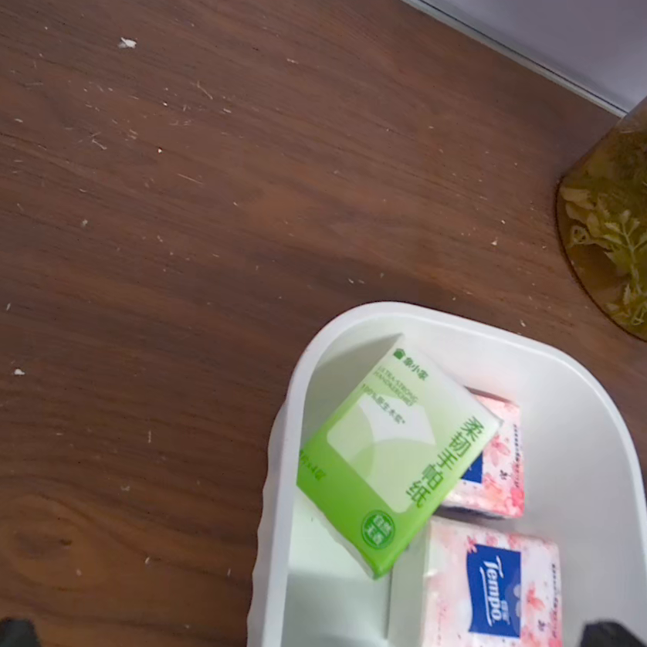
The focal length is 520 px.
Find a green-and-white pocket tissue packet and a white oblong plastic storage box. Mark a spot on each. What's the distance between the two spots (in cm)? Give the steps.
Green-and-white pocket tissue packet: pixel (409, 430), depth ≈ 20.1 cm
White oblong plastic storage box: pixel (316, 617), depth ≈ 22.0 cm
Offset in the image plane ≈ 8.5 cm
Depth offset = 22.0 - 20.1 = 1.9 cm
Straight-line distance = √(offset in the image plane² + depth offset²) = √(8.5² + 1.9²) = 8.7 cm
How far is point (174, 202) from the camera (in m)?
0.262
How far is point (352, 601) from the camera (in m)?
0.228
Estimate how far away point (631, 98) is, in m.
0.454
